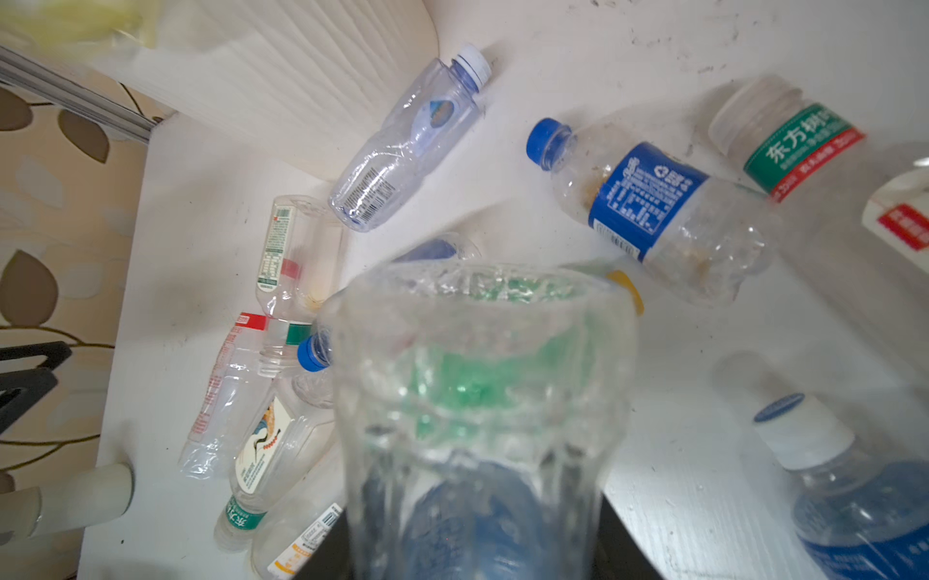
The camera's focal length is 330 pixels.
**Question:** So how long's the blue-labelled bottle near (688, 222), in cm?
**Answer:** 15.2

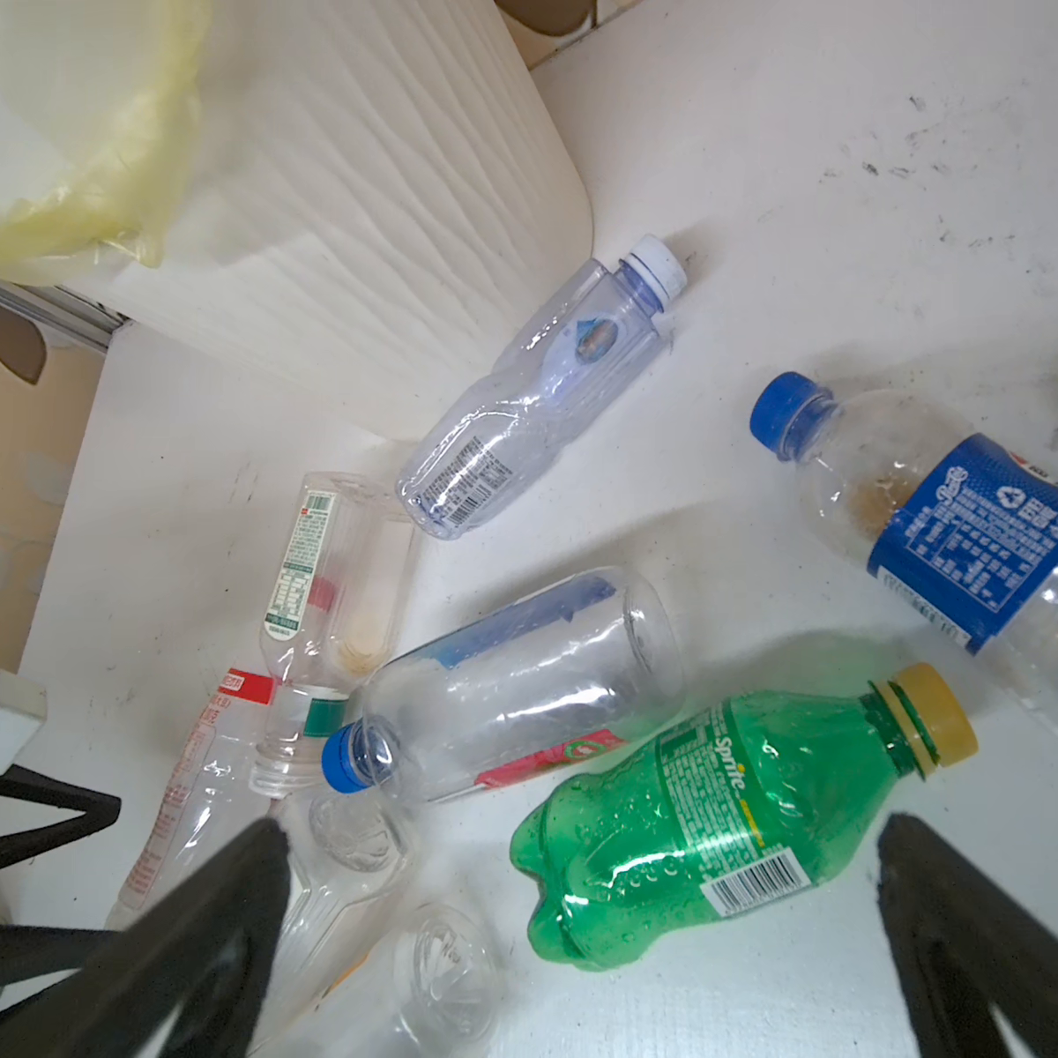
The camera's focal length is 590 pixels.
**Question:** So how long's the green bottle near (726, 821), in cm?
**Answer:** 15.4

